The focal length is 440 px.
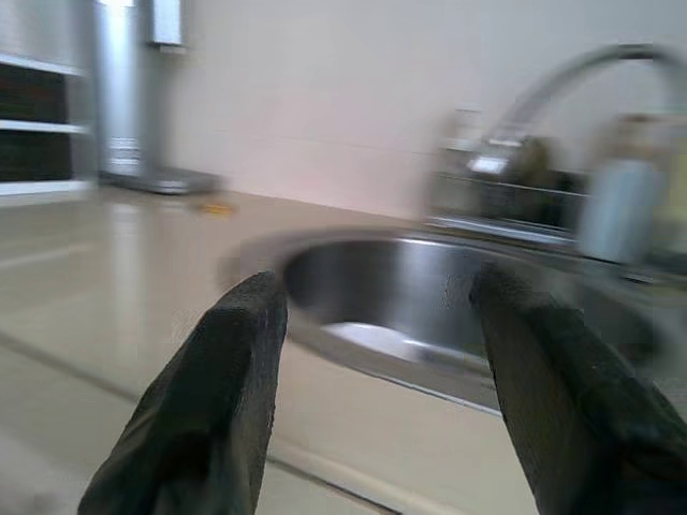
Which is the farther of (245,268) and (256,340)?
(245,268)

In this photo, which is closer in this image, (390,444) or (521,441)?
(521,441)

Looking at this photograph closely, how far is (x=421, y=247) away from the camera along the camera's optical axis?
58.7cm

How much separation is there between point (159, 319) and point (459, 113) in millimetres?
509

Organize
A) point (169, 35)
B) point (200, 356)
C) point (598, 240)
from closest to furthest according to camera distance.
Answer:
point (200, 356) < point (598, 240) < point (169, 35)

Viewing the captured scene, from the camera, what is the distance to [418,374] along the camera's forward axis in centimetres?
24.4

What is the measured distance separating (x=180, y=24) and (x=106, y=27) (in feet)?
0.374

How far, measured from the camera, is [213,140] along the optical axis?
83.0 cm

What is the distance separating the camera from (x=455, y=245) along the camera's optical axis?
58.5cm

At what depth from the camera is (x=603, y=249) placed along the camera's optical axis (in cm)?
54.5

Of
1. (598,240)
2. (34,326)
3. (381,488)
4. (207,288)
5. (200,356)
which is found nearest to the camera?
(200,356)

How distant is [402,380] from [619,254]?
1.421 feet

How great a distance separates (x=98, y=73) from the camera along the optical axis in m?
0.722

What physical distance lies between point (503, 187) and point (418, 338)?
0.752 ft

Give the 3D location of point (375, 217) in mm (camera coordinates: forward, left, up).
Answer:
(704, -51, 54)

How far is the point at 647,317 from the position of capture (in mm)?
394

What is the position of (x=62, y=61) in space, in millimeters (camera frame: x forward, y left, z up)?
(669, 431, 289)

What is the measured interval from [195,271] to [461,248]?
34.8cm

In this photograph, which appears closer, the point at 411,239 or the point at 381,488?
the point at 381,488

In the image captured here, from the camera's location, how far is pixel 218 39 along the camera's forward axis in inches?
30.85

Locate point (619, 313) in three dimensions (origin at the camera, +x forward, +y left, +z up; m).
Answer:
(0.424, -0.270, -0.062)

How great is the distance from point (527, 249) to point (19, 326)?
0.537m

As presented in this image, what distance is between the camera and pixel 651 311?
0.409 meters
